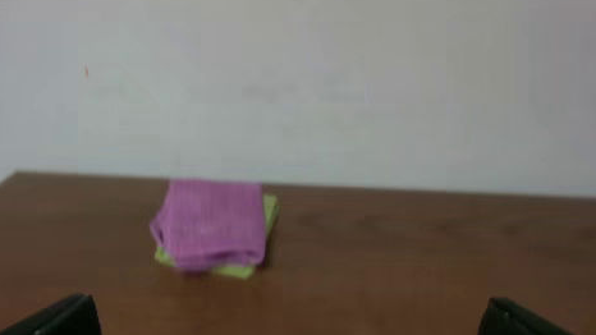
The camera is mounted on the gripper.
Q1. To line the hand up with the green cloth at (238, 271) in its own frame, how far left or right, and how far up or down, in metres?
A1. 0.058 m to the left and 0.260 m down.

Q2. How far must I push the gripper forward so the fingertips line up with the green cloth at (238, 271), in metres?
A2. 0.329 m.

